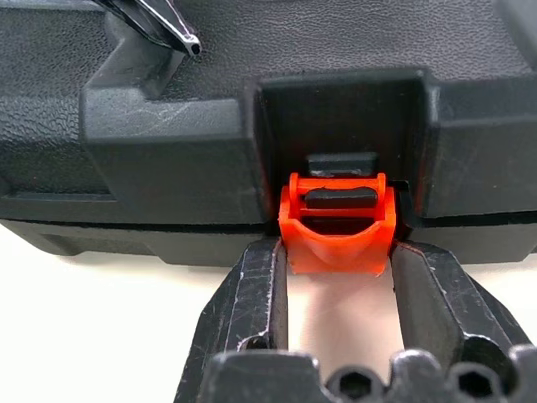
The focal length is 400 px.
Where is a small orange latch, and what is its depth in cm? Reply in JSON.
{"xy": [314, 250], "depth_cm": 9.7}
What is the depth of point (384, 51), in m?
0.082
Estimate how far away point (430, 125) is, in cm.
7.3
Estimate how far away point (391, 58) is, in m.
0.080
